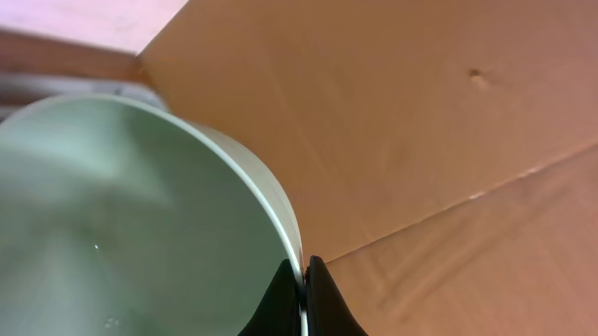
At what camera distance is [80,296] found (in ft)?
0.438

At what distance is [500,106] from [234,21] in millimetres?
337

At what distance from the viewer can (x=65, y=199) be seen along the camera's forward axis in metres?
0.131

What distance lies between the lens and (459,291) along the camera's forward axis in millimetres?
378

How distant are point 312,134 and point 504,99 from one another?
215 mm

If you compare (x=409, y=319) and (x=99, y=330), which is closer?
(x=99, y=330)

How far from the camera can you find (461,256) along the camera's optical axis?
371 millimetres

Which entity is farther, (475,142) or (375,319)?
(375,319)

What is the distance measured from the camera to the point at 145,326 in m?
0.142

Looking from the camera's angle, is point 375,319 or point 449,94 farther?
point 375,319

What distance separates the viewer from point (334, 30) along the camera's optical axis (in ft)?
1.238

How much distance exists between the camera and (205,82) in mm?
452

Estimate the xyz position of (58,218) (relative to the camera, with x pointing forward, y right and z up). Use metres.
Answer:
(0.131, -0.102, -0.021)

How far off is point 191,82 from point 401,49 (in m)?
0.293

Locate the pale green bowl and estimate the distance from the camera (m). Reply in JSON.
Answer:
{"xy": [132, 219], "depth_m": 0.142}

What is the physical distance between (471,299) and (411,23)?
32.6cm

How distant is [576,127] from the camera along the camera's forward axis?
0.312 metres

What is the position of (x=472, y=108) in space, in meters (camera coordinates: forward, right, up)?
(0.340, 0.187, 0.064)
